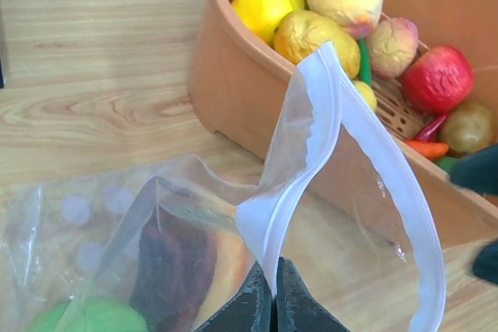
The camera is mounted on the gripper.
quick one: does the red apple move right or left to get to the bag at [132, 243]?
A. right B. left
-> B
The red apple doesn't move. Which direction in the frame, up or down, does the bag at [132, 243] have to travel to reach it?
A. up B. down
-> A
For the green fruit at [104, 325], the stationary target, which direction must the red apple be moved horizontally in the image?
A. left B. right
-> A
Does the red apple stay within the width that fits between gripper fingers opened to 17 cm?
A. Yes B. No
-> A
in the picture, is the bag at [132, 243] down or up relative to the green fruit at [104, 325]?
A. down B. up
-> B
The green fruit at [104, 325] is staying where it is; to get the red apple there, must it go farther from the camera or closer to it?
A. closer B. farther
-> A
